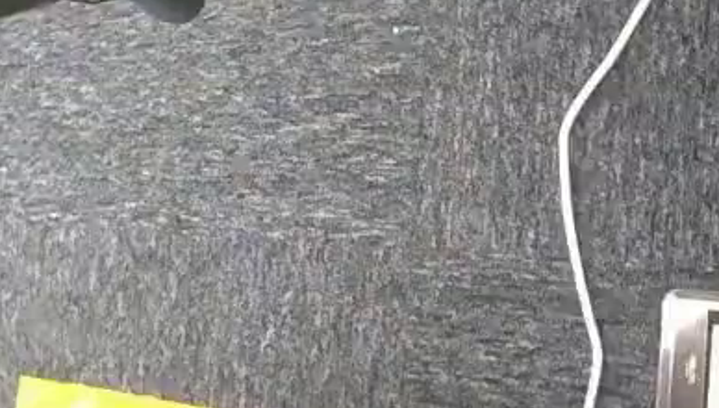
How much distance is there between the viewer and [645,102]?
0.619 m

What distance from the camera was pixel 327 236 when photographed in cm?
69.2

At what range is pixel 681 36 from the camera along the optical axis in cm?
61.8

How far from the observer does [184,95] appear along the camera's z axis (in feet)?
2.493

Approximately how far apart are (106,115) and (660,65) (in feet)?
1.668

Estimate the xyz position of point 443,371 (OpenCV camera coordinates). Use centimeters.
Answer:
(6.8, 13.7, 64.2)

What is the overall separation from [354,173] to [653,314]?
0.265 meters

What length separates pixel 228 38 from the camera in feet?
2.461

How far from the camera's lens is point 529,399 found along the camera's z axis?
615 millimetres

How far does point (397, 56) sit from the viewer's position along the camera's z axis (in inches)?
27.23

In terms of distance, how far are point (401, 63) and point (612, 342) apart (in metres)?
0.286

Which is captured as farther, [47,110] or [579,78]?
[47,110]

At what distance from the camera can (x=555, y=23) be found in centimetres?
65.0

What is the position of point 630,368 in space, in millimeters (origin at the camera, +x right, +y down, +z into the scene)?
(202, 123, 595)

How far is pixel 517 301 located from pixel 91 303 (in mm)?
416

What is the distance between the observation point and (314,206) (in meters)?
0.701

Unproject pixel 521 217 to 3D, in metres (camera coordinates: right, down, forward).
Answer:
(0.128, 0.012, 0.638)

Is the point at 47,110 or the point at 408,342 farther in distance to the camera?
the point at 47,110

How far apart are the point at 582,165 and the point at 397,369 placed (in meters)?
0.220

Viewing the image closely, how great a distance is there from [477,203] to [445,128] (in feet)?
0.223
